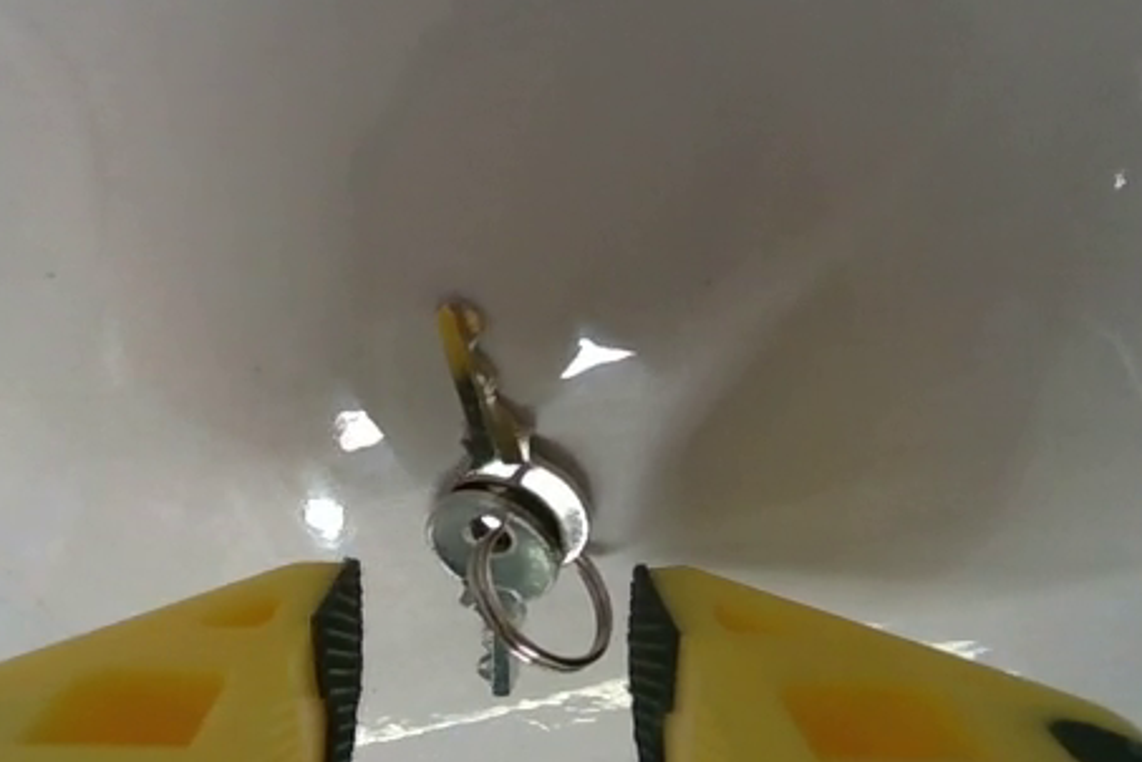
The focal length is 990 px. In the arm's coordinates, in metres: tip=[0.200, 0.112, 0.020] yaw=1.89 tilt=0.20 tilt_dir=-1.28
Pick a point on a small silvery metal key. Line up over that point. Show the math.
Small silvery metal key: at (507, 523)
Going straight down, the gripper lands at: (511, 563)
Error right in the picture ≈ 0.000 m
Error up in the picture ≈ 0.005 m
Picture right, in the arm's axes = (cos(yaw), sin(yaw)) = (cos(1.89), sin(1.89)) = (-0.314, 0.949)
Picture up, in the arm's axes = (-sin(yaw), cos(yaw)) = (-0.949, -0.314)
Move = error right · picture right + error up · picture up = 0.000 · (-0.314, 0.949) + 0.005 · (-0.949, -0.314) = (-0.005, -0.002) m
Goal = tip + move = (0.200, 0.112) + (-0.005, -0.002) = (0.195, 0.110) m
Length of the move = √((-0.005)² + (-0.002)²) = 0.005 m
Lined up before moving (within 0.02 m)? 0.005 < 0.02, so yes
